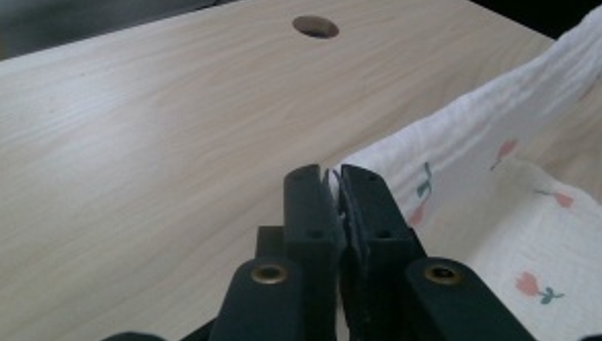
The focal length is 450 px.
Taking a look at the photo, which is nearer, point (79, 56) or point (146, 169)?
point (146, 169)

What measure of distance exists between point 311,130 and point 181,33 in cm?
16.6

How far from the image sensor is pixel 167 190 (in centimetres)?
27.0

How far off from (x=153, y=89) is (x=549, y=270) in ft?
0.99

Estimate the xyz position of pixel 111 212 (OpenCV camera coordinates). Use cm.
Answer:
(-10.9, 2.4, 25.1)

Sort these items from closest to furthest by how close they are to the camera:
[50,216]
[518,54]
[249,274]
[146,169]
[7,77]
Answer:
1. [249,274]
2. [50,216]
3. [146,169]
4. [7,77]
5. [518,54]

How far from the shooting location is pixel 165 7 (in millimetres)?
1770

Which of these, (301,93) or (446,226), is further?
(301,93)

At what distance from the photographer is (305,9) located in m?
0.49

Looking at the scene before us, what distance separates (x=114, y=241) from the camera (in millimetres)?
238

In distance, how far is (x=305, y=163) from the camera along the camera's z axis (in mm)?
309

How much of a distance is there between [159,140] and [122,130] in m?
0.03

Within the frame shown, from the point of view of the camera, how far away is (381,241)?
0.251ft

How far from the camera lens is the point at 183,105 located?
1.088 feet

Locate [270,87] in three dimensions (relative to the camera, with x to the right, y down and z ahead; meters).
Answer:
(-0.026, -0.069, 0.369)

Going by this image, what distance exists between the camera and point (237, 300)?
0.06 m

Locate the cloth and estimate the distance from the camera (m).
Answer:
(471, 128), 0.184 m

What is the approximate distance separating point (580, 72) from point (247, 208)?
206mm
